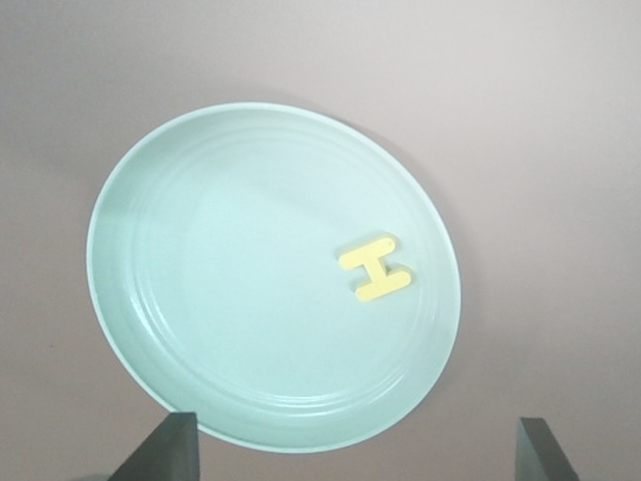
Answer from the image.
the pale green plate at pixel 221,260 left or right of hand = left
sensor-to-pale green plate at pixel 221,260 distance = 30cm
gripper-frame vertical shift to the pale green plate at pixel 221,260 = up: 4cm
